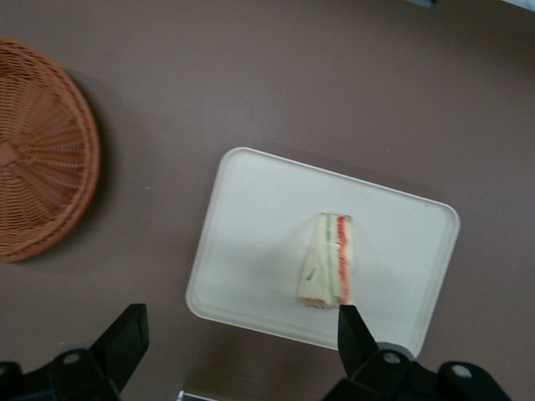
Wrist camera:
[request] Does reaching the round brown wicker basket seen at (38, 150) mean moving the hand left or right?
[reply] Left
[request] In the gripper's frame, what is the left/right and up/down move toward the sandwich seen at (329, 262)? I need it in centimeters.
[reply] Right 10.3cm / down 8.6cm
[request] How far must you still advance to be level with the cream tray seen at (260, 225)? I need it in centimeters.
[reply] 32.4cm
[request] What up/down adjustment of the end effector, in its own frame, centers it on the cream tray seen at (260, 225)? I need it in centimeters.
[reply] Down 3.4cm
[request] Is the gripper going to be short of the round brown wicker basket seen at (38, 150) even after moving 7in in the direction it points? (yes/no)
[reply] Yes
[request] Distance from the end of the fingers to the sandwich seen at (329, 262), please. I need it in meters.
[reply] 0.336m
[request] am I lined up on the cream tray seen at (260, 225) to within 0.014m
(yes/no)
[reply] No
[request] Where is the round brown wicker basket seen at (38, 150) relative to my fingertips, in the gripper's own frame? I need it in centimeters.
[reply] Left 31.3cm / up 7.9cm / forward 30.9cm
